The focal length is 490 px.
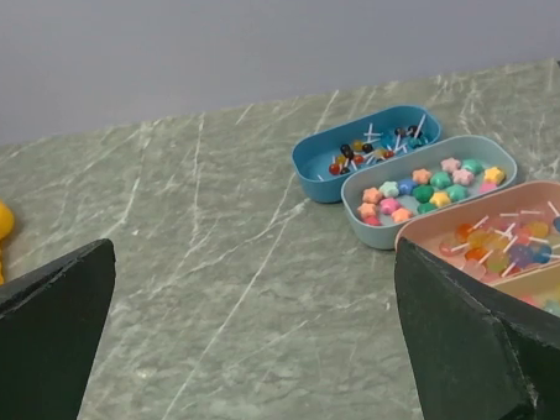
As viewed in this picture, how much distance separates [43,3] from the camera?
0.769m

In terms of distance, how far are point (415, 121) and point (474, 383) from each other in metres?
0.599

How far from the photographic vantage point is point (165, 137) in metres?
0.837

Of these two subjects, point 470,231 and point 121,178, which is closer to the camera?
point 470,231

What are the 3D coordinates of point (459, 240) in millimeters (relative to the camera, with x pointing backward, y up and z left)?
(-519, -32, -189)

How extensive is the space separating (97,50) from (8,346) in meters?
0.829

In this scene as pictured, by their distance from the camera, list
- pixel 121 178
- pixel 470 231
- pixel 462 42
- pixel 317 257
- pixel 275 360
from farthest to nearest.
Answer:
pixel 121 178
pixel 462 42
pixel 317 257
pixel 470 231
pixel 275 360

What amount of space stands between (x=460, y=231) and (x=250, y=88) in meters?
0.457

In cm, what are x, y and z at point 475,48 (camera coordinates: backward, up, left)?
(-73.4, 24.5, -29.7)

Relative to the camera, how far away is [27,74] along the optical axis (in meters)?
0.871

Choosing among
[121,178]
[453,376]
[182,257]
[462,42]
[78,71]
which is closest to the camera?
[453,376]

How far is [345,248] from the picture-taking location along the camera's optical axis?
0.562 m

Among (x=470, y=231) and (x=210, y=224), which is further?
(x=210, y=224)

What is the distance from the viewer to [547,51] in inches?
28.45

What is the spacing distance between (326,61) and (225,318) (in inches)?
17.86

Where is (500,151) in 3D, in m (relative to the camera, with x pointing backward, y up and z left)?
(-0.565, 0.068, -0.255)

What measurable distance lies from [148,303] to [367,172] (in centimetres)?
30.5

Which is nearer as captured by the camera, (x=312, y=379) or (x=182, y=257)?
(x=312, y=379)

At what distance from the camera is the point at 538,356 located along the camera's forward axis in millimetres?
71

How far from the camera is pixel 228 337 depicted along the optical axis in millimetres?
517

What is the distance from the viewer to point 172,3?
74.2cm

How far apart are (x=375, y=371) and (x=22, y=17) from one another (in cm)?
78.1

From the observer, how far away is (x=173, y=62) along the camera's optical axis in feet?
2.672
